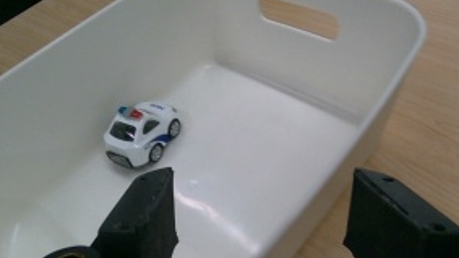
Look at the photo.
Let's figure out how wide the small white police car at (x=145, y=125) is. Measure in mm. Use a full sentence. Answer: The small white police car at (x=145, y=125) is roughly 59 millimeters across.
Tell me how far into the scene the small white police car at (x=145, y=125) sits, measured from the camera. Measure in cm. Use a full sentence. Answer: The estimated depth of the small white police car at (x=145, y=125) from the camera is 26.6 centimeters.
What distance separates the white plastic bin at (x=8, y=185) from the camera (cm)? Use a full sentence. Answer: From where the picture was taken, the white plastic bin at (x=8, y=185) is about 25.1 centimeters away.
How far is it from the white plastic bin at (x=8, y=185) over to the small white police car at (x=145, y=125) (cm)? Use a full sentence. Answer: The 3D distance between the white plastic bin at (x=8, y=185) and the small white police car at (x=145, y=125) comes to 10.6 centimeters.
